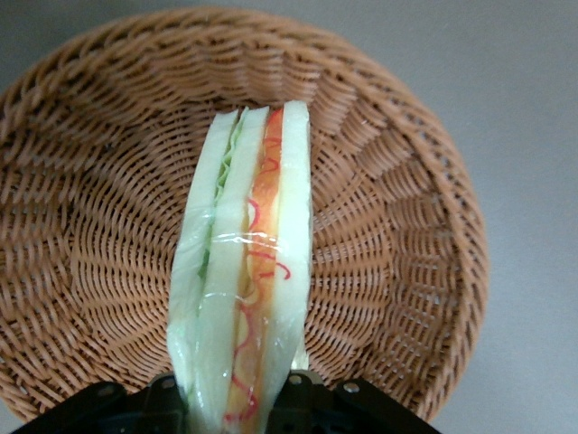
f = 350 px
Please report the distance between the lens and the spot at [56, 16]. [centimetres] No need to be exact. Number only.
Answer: 21
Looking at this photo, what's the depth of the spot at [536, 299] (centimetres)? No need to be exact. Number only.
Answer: 25
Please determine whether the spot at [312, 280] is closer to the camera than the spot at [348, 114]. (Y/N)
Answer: N.
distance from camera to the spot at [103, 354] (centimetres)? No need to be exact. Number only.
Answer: 25
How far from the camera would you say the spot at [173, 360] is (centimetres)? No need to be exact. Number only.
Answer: 12
